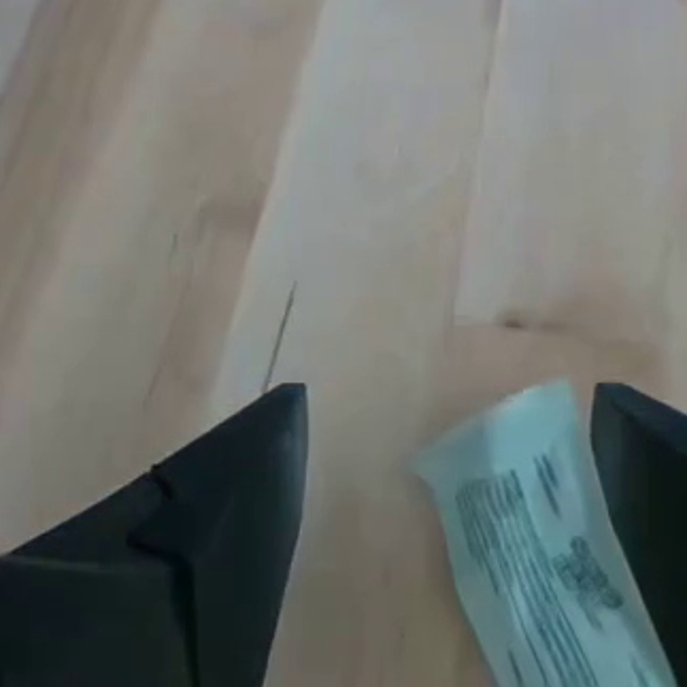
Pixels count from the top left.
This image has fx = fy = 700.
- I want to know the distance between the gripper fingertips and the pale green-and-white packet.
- 3.7 centimeters.
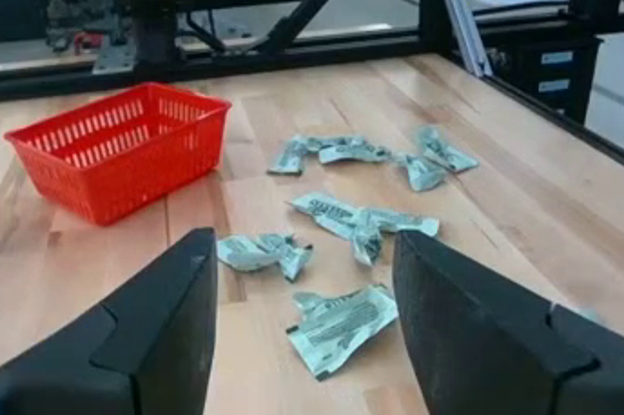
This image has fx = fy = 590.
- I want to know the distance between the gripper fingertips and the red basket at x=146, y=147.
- 38.5 centimeters.
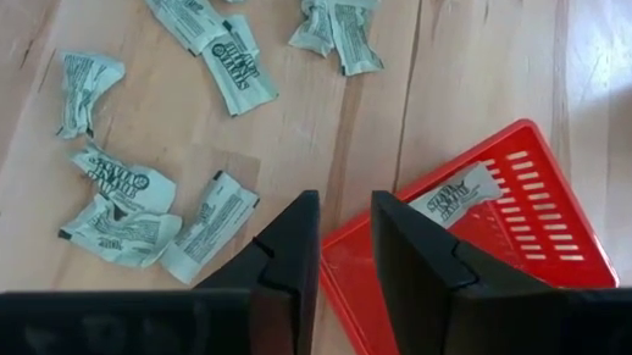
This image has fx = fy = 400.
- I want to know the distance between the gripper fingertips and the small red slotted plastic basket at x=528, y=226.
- 19.6 centimeters.
